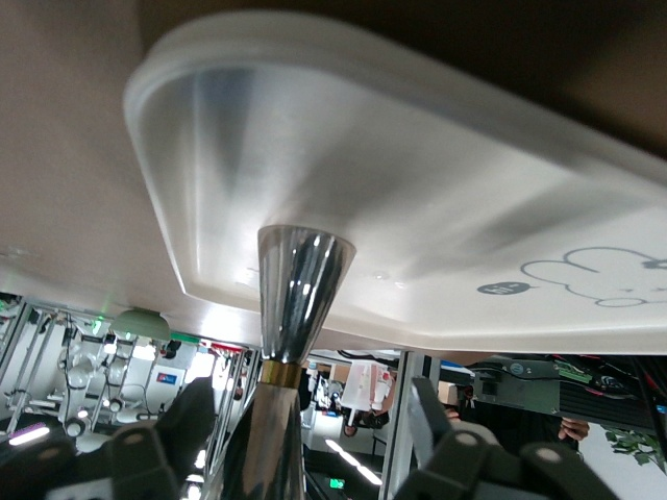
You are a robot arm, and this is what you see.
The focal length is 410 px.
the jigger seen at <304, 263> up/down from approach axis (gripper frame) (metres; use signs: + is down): -0.060
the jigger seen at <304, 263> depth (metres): 0.151
